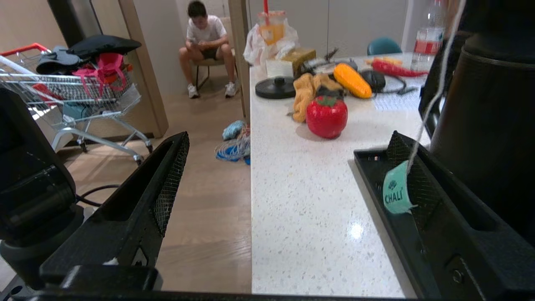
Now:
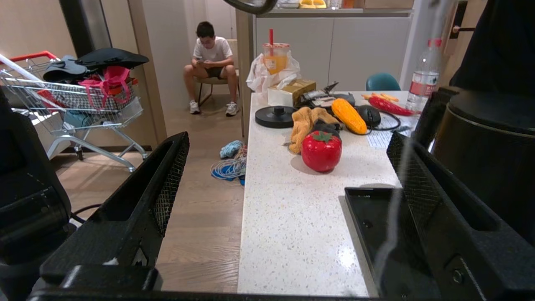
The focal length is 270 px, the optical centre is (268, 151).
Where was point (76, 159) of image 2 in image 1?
[81, 152]
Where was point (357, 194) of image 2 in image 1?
[367, 157]
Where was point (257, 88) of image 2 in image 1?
[255, 60]
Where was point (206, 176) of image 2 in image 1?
[211, 158]
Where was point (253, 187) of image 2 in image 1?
[259, 158]
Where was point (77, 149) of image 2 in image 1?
[80, 141]
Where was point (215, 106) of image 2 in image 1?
[214, 88]
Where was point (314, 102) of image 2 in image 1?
[315, 70]
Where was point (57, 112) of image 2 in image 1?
[56, 105]
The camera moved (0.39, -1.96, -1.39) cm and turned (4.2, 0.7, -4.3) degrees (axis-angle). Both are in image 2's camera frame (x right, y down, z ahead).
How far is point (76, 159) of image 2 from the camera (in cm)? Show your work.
Match in image 1: (81, 152)
Lens distortion: small
With the camera's turn undone = (81, 152) rotated by (-4.2, -0.7, 4.3) degrees = (76, 158)
Disparity in y = 158 - 159 = -1 px, too small to triangulate
Estimated depth: about 242.2 cm
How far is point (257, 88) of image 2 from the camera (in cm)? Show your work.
Match in image 1: (255, 60)
Lens distortion: small
With the camera's turn undone = (255, 60) rotated by (-4.2, -0.7, 4.3) degrees = (258, 81)
Disparity in y = 81 - 88 = -7 px, too small to triangulate
Estimated depth: about 91.3 cm
